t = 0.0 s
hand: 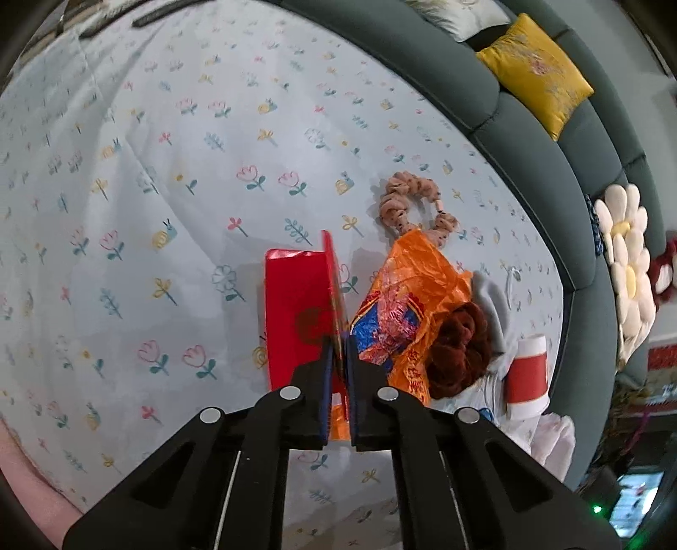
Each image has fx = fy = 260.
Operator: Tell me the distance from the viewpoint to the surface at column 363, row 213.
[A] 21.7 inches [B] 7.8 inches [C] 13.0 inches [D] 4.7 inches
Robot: [B] 7.8 inches
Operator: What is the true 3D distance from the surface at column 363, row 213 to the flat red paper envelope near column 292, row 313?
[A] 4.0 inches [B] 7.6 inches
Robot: [A] 4.0 inches
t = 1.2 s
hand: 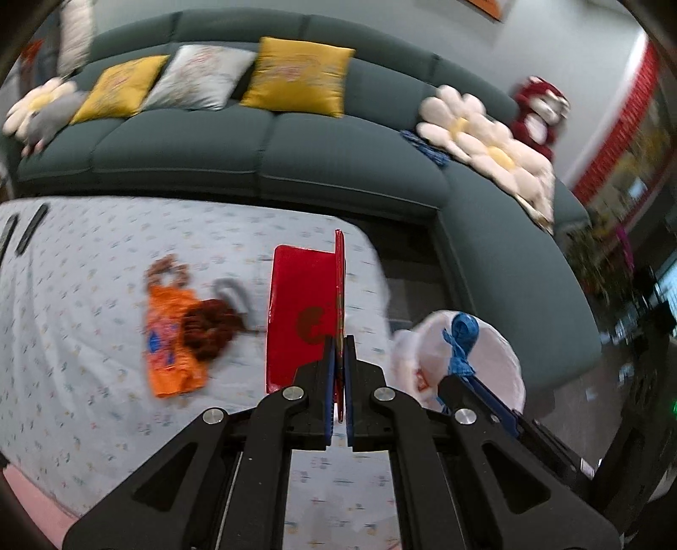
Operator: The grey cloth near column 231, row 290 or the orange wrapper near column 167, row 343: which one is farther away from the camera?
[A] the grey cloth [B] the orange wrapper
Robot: [A] the grey cloth
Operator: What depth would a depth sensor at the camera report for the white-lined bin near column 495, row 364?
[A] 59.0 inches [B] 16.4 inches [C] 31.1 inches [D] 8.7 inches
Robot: [B] 16.4 inches
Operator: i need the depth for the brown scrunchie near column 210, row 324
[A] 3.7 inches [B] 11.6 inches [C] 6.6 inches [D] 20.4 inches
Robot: [B] 11.6 inches
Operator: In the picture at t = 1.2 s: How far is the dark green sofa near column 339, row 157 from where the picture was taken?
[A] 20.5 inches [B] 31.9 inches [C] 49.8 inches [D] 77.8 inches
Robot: [B] 31.9 inches
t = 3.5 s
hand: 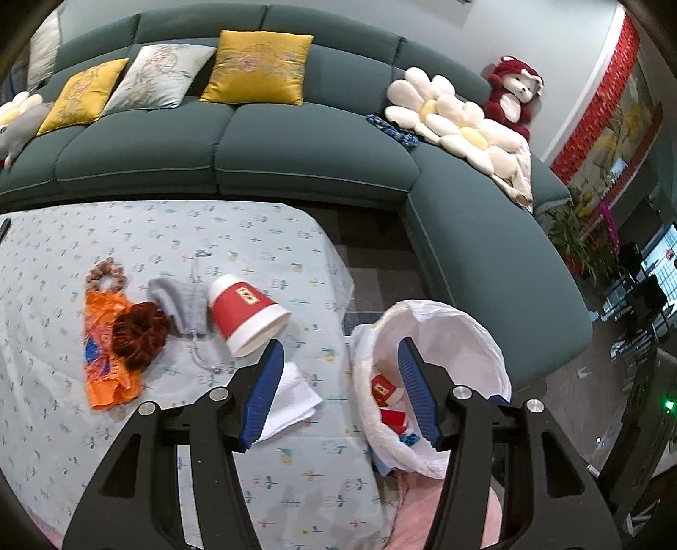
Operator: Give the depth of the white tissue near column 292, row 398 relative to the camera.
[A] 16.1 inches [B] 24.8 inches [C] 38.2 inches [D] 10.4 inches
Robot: [D] 10.4 inches
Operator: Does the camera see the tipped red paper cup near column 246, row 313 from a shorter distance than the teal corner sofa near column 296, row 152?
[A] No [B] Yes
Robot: [B] Yes
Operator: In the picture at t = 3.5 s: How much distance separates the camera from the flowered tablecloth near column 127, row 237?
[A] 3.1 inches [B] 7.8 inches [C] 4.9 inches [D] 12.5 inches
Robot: [D] 12.5 inches
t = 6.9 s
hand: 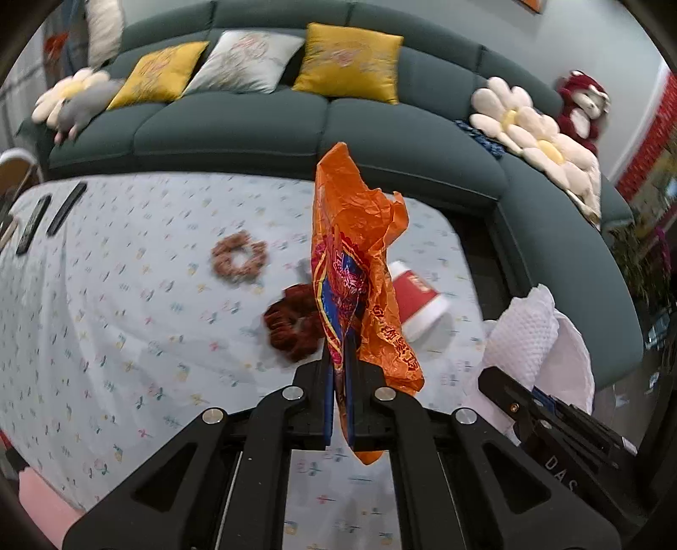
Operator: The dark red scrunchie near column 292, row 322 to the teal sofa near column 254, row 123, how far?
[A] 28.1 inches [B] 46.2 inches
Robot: [A] 28.1 inches
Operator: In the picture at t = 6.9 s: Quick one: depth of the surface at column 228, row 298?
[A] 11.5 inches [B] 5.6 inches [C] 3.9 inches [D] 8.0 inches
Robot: [A] 11.5 inches
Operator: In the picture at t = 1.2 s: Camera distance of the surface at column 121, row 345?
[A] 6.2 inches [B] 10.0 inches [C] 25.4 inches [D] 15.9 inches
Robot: [B] 10.0 inches
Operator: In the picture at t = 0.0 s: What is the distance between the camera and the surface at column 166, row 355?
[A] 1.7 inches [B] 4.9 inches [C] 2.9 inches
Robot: [B] 4.9 inches
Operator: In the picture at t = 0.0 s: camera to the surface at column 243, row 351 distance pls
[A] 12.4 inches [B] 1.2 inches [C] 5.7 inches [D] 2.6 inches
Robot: [C] 5.7 inches
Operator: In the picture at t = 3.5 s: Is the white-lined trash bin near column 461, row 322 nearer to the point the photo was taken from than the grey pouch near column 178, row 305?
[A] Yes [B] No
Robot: [B] No
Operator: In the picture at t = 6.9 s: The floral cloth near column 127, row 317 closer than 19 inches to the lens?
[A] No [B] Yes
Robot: [B] Yes
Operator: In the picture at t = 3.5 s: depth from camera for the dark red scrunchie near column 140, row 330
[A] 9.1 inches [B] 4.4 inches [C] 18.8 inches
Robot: [A] 9.1 inches
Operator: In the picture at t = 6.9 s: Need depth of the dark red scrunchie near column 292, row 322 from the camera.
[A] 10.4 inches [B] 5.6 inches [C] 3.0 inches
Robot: [A] 10.4 inches
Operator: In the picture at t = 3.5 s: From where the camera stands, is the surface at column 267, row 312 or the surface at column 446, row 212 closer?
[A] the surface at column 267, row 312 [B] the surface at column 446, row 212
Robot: [A] the surface at column 267, row 312
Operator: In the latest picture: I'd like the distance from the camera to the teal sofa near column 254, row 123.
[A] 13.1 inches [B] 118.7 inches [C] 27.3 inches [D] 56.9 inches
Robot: [C] 27.3 inches
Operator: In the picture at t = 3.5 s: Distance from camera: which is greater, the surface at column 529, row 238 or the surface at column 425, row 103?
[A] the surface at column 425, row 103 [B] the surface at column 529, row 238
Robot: [A] the surface at column 425, row 103
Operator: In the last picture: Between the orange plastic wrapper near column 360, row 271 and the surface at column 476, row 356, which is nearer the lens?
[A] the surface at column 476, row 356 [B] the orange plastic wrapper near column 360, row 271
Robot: [B] the orange plastic wrapper near column 360, row 271
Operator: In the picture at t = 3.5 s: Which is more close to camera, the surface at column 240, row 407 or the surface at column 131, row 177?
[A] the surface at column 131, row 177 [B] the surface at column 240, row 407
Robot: [B] the surface at column 240, row 407
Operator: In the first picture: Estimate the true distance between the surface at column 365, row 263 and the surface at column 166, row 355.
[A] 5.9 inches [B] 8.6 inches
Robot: [A] 5.9 inches
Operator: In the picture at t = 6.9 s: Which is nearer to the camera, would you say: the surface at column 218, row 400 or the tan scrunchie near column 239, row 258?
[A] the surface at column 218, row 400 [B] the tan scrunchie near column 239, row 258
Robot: [A] the surface at column 218, row 400
